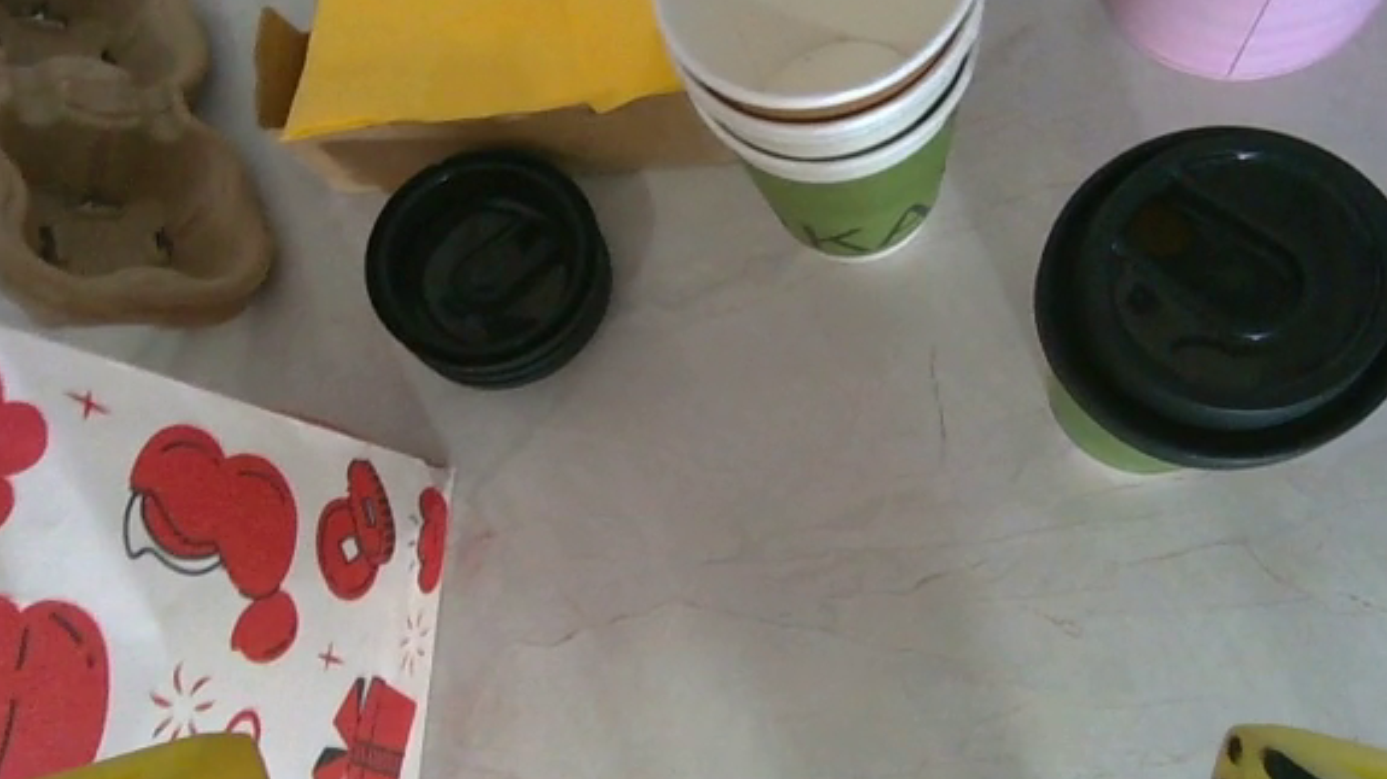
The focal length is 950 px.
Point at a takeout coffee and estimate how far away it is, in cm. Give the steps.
Pixel: (1229, 300)
Edges: (1227, 126), (1227, 466)
Apparent size = 466 - 126 = 340 px
Real size ~ 8.5 cm
Depth = focal length * real size / apparent size = 950 * 8.5 / 340 = 23.8 cm
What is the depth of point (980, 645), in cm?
33.7
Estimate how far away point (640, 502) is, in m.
0.375
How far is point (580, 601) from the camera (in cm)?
37.3
